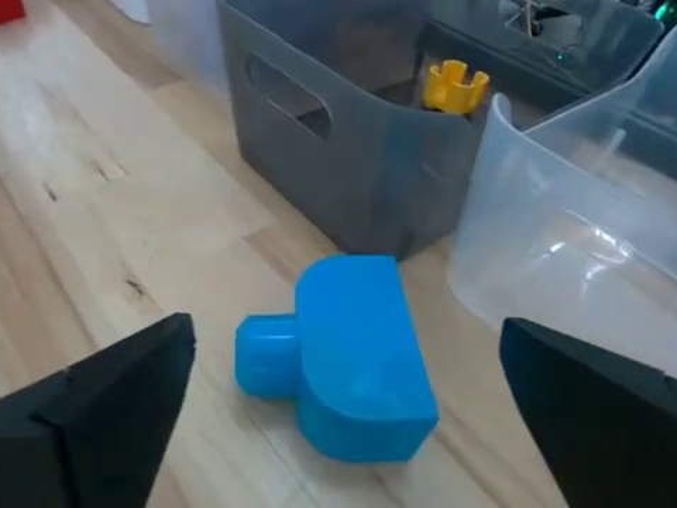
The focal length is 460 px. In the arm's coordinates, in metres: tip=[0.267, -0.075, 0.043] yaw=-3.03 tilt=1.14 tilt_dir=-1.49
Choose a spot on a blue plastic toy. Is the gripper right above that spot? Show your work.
Blue plastic toy: pixel (332, 354)
Where the gripper would land: (335, 394)
Error right in the image ≈ -0.001 m
Error up in the image ≈ 0.012 m
Image right, in the arm's axes = (cos(yaw), sin(yaw)) = (cos(-3.03), sin(-3.03)) = (-0.994, -0.111)
Image up, in the arm's axes = (-sin(yaw), cos(yaw)) = (0.111, -0.994)
Move = error right × image right + error up × image up = -0.001 × (-0.994, -0.111) + 0.012 × (0.111, -0.994) = (0.002, -0.012) m
New position = tip + move = (0.267, -0.075) + (0.002, -0.012) = (0.269, -0.087) m
Distance to move = √(0.002² + (-0.012)²) = 0.012 m
Lined up (within 0.02 m)? 0.012 < 0.02, so yes
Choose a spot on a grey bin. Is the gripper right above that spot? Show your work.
Grey bin: pixel (367, 157)
Where the gripper would land: (335, 394)
Error right in the image ≈ 0.012 m
Error up in the image ≈ 0.079 m
Image right, in the arm's axes = (cos(yaw), sin(yaw)) = (cos(-3.03), sin(-3.03)) = (-0.994, -0.111)
Image up, in the arm's axes = (-sin(yaw), cos(yaw)) = (0.111, -0.994)
Move = error right × image right + error up × image up = 0.012 × (-0.994, -0.111) + 0.079 × (0.111, -0.994) = (-0.003, -0.080) m
New position = tip + move = (0.267, -0.075) + (-0.003, -0.080) = (0.264, -0.155) m
Distance to move = √((-0.003)² + (-0.080)²) = 0.080 m
Lined up (within 0.02 m)? 0.080 ≥ 0.02, so no
